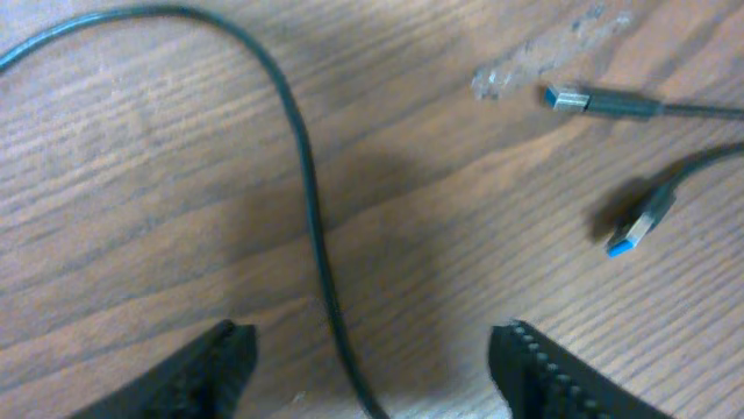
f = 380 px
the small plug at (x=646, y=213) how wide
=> 0.01 m
